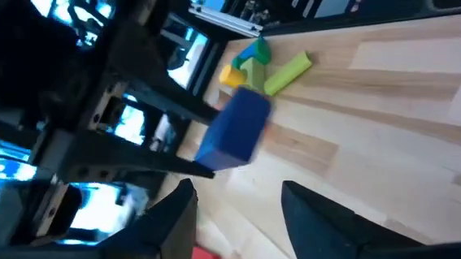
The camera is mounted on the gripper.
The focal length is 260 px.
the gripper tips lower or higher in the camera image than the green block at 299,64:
lower
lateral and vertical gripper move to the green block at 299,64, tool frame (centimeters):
10.2 right and 4.2 up
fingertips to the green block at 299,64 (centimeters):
29.4
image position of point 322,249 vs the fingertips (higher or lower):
lower
